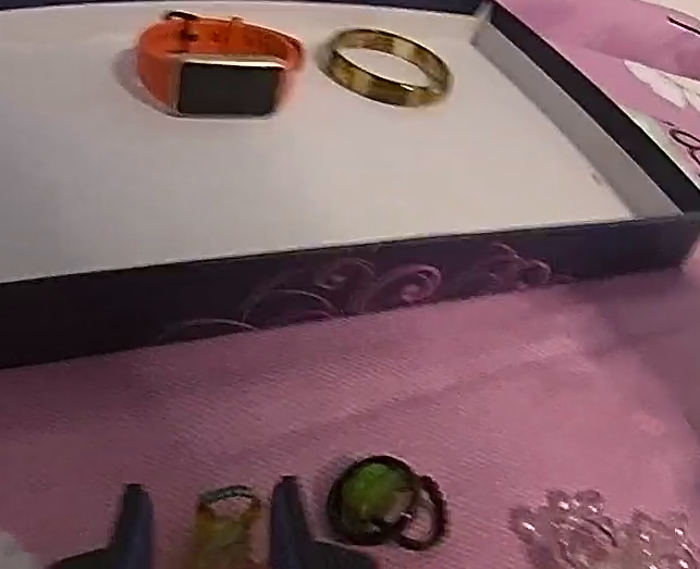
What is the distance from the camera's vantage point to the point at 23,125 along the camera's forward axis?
219 millimetres

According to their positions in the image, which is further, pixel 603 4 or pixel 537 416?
pixel 603 4

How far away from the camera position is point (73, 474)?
0.449ft

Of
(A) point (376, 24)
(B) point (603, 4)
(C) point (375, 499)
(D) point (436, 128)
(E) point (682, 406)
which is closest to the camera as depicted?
(C) point (375, 499)

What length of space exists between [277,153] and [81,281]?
0.380 ft

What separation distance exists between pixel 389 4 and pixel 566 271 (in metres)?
0.185

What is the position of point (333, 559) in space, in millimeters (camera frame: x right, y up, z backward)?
(-1, -40, -93)

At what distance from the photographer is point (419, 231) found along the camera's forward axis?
0.765ft

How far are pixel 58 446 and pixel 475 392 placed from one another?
113 millimetres

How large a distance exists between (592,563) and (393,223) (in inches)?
5.06

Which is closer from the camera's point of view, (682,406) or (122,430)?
(122,430)

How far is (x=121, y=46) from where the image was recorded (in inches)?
10.70

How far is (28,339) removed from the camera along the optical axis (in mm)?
148

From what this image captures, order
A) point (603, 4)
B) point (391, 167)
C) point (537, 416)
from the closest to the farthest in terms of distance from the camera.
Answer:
point (537, 416) < point (391, 167) < point (603, 4)

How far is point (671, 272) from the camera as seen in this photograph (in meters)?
0.265

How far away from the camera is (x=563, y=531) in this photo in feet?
0.522

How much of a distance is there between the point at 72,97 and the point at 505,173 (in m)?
0.179

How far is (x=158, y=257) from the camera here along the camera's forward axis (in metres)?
0.191

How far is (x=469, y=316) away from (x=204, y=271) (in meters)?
0.092

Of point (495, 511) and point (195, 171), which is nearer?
point (495, 511)

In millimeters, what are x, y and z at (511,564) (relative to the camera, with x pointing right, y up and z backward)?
(41, -66, -149)

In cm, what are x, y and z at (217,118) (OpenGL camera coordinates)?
(-4.9, 6.4, -24.8)

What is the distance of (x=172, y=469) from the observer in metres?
0.146
